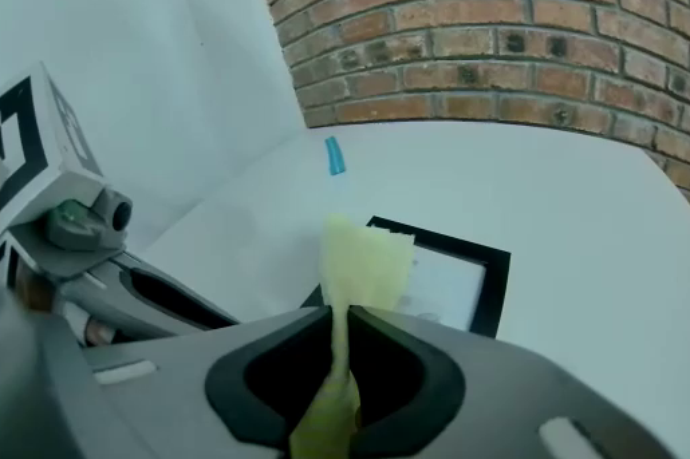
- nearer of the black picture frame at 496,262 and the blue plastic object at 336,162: black picture frame
